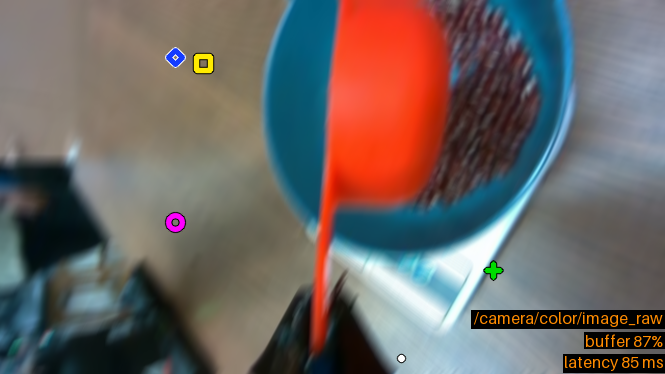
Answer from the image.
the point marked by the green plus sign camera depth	0.24 m
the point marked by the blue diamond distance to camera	0.48 m
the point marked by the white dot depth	0.29 m
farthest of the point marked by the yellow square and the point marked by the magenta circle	the point marked by the magenta circle
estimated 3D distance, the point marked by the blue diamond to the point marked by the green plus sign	0.49 m
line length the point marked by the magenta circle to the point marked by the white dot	0.39 m
